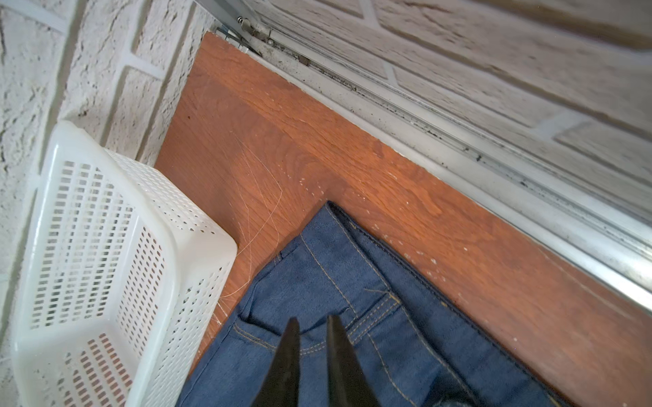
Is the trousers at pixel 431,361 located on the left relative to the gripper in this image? no
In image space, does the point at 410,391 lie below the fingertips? yes
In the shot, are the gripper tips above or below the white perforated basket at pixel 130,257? below
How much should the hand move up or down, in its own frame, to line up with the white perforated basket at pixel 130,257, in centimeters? down by 15.6
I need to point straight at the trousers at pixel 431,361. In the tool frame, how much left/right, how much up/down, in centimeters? right by 9.4 / down by 9.8
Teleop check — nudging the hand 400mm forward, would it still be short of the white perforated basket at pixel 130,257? no
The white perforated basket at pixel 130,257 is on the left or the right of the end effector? left
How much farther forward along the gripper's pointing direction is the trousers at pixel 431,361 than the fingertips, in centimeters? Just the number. 4.3
